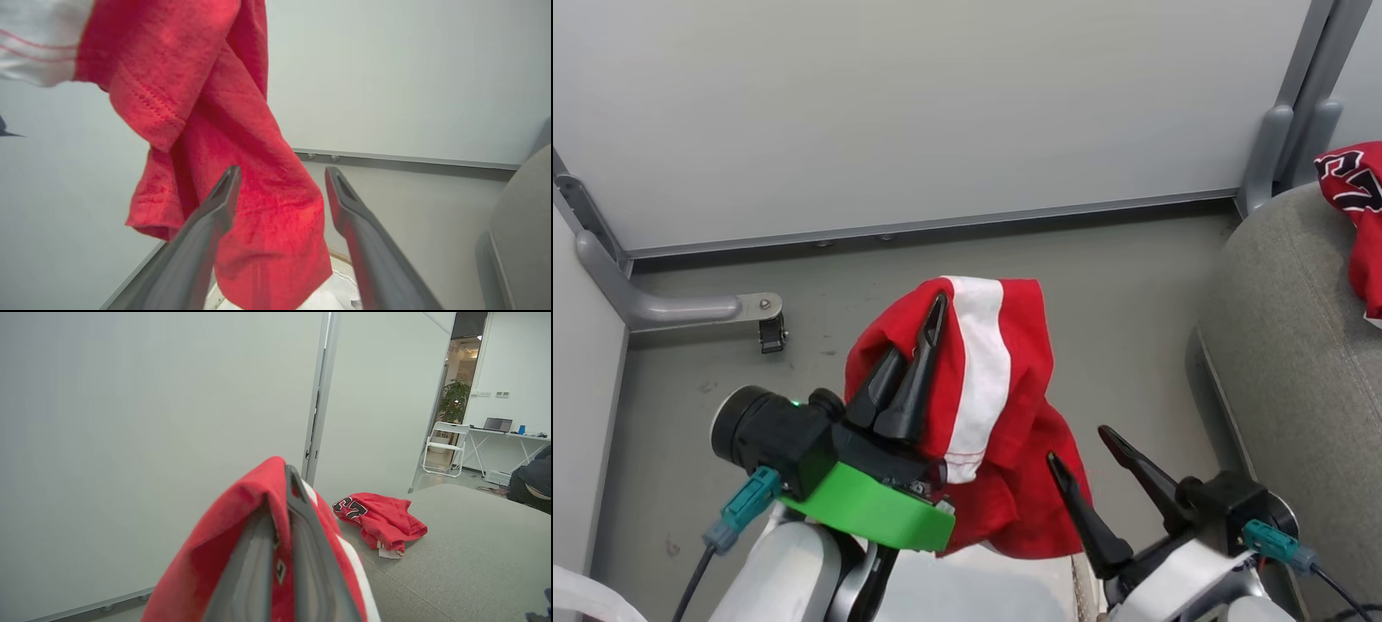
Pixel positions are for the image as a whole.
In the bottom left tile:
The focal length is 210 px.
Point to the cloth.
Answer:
[206, 566]

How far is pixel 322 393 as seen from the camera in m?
0.83

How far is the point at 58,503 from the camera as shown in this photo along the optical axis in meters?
0.46

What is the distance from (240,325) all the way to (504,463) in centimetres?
455.9

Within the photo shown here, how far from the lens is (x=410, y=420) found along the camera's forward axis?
1.25 meters

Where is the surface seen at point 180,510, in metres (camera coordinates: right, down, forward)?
(-0.290, 0.156, 0.624)

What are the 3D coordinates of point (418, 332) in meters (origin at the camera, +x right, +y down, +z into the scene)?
(0.726, -0.653, 1.060)

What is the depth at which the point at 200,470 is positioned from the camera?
62.9cm

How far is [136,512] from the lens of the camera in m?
0.56

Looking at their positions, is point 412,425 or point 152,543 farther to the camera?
point 412,425

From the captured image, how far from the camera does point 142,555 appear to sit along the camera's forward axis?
1.950 feet

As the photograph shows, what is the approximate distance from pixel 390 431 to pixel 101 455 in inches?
49.22

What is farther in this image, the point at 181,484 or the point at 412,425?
the point at 412,425

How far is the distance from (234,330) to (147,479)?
469 mm

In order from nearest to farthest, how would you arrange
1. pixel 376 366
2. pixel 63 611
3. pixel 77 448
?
pixel 77 448 → pixel 63 611 → pixel 376 366

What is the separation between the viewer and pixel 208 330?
0.53 m

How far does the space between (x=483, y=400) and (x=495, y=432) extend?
73.2cm

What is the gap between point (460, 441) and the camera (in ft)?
10.95
